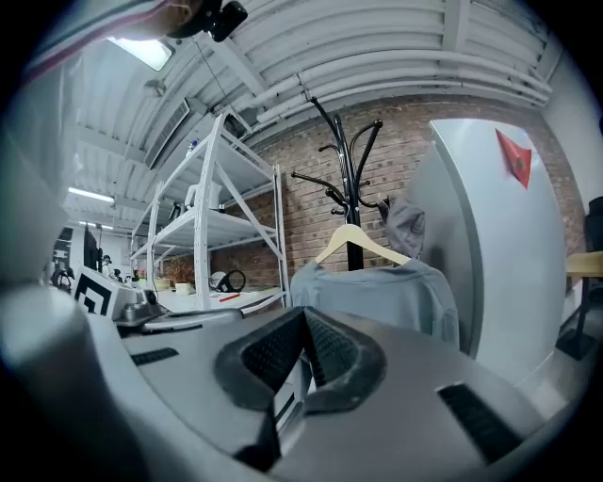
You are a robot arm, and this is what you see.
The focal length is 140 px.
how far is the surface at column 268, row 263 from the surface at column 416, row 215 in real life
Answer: Roughly 102.2 cm
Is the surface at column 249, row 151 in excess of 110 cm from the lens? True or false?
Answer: False
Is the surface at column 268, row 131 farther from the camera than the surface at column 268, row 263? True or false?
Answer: True
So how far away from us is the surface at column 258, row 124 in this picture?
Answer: Roughly 112.4 cm
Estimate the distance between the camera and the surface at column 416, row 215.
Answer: Roughly 32.2 cm
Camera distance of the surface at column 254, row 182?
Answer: Roughly 107.6 cm
